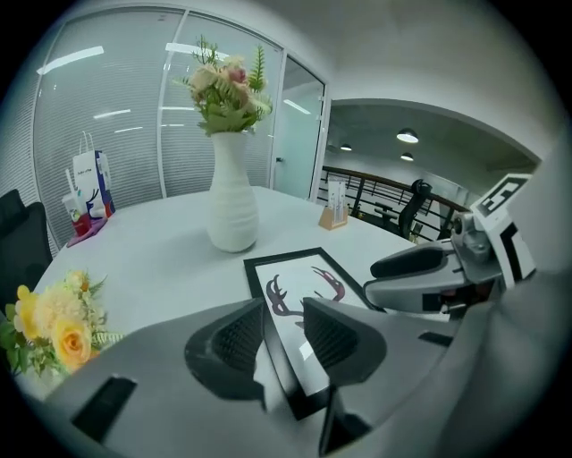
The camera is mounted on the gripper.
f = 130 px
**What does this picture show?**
A gripper reaches over a white table holding flowers, a tall white vase and a black-framed picture, with glass partitions and a railing behind.

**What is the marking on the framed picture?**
It shows a dark antler design on a white background.

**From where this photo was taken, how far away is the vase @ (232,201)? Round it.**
Around 20cm

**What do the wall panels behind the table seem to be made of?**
They seem to be made of glass set in a frame.

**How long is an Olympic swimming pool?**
50 metres

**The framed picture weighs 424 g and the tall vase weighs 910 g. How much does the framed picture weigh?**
424 g

